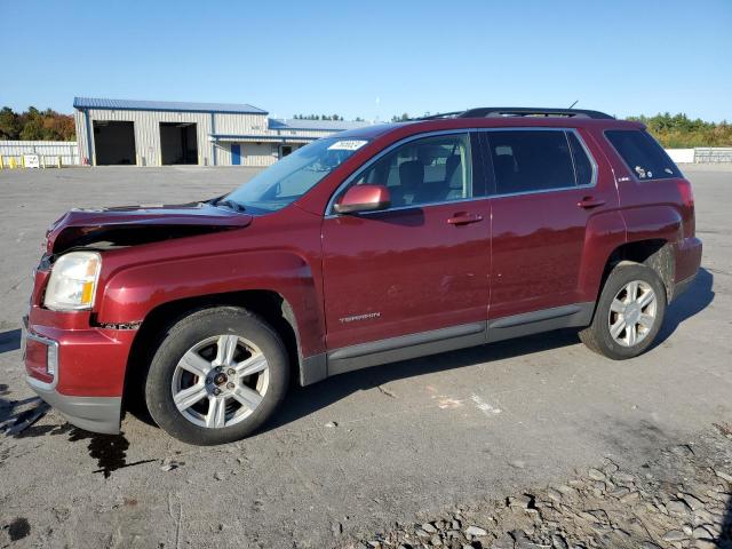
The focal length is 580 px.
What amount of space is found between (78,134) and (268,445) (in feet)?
197

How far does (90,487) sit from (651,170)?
189 inches

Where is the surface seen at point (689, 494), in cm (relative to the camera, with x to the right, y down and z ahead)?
(164, 112, 297)

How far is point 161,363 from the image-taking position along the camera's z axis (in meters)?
3.25

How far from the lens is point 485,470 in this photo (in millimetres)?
3205

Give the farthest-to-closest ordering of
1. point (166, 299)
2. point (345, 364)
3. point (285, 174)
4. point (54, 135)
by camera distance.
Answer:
point (54, 135)
point (285, 174)
point (345, 364)
point (166, 299)

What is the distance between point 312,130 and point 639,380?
2553 inches

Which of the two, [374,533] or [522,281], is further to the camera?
[522,281]

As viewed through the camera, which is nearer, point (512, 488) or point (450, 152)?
point (512, 488)

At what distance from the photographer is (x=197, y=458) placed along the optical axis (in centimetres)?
338

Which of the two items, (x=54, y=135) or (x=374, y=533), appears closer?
(x=374, y=533)

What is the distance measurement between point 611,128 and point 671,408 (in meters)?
2.37

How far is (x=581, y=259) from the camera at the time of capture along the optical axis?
4.53 meters

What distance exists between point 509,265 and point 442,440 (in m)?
1.38

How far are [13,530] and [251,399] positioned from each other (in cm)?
132

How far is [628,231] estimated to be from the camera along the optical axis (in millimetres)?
4707

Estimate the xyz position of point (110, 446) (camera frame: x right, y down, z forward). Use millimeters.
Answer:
(-1536, 1034, 3502)

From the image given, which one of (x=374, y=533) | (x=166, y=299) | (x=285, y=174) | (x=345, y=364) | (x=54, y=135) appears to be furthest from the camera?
(x=54, y=135)

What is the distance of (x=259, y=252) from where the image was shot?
3.41 meters

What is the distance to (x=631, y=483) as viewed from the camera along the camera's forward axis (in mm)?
3074

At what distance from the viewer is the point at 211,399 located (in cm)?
344

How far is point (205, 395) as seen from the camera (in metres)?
3.42

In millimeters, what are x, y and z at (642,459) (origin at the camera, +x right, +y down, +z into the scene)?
(1573, 1052, 3320)
